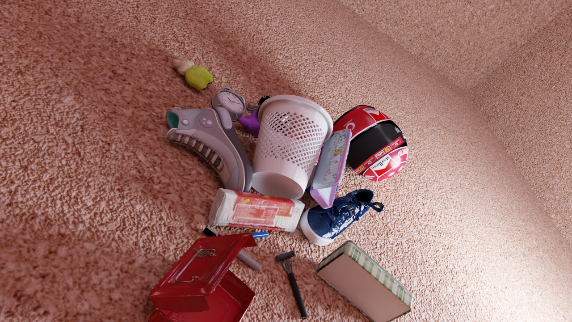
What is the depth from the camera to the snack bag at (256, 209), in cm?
90.5
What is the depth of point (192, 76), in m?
1.107
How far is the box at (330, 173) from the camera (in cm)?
104.8
